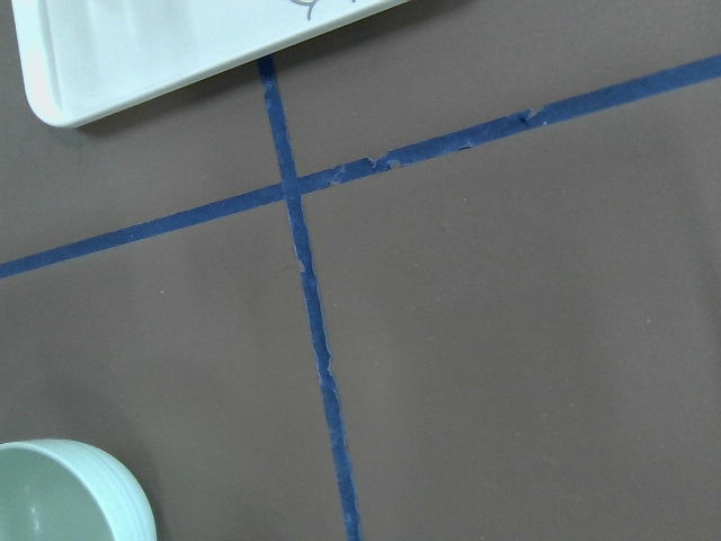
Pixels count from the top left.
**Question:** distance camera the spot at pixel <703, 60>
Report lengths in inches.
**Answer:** 9.1in.

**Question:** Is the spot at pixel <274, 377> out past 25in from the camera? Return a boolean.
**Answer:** False

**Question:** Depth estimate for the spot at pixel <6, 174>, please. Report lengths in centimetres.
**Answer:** 36.5cm.

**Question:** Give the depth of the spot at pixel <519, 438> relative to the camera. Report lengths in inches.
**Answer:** 10.2in.

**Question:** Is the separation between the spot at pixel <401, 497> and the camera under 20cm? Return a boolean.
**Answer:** False

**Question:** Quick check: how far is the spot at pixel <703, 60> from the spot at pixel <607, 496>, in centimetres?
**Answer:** 20.6cm.

